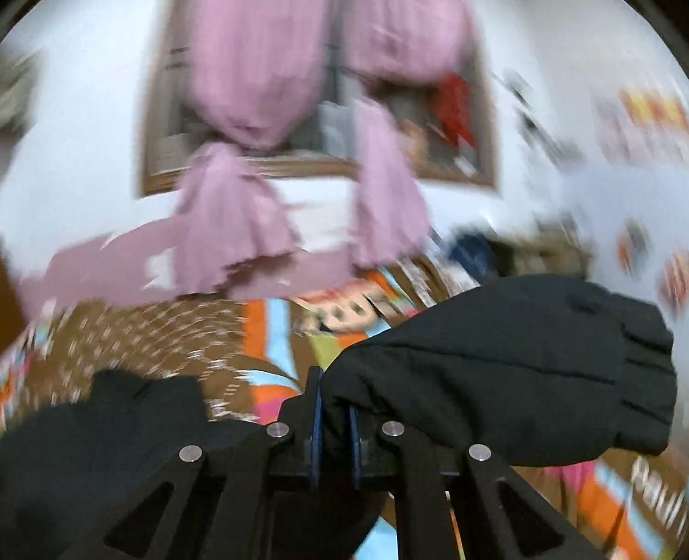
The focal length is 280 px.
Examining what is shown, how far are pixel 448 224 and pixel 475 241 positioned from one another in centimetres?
20.1

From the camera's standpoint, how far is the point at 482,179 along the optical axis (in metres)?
1.35

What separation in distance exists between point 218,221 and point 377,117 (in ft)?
2.60

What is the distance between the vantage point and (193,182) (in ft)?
2.89

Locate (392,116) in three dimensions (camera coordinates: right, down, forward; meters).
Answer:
(0.233, -0.785, 1.171)

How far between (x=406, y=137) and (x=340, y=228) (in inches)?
21.37

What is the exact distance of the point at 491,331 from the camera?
0.379 ft

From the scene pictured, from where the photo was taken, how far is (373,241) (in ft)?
3.76

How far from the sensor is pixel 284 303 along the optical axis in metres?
0.92

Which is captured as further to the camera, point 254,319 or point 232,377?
point 254,319

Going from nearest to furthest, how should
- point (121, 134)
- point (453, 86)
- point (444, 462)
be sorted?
point (444, 462) → point (121, 134) → point (453, 86)

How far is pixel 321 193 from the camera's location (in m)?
1.10

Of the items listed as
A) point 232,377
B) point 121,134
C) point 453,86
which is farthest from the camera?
point 453,86

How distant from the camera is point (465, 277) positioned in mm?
1014

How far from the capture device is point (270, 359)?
652 mm

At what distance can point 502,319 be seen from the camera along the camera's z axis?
12.1cm

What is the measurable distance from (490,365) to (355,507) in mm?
80

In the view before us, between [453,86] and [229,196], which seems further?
[453,86]

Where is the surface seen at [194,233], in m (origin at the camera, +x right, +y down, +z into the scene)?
(-0.549, -0.182, 0.920)

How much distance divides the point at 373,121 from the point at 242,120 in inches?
21.39

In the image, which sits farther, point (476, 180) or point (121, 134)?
point (476, 180)

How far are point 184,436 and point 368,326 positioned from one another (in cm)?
62.2

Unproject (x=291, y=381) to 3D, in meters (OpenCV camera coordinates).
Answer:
(-0.096, 0.184, 0.480)
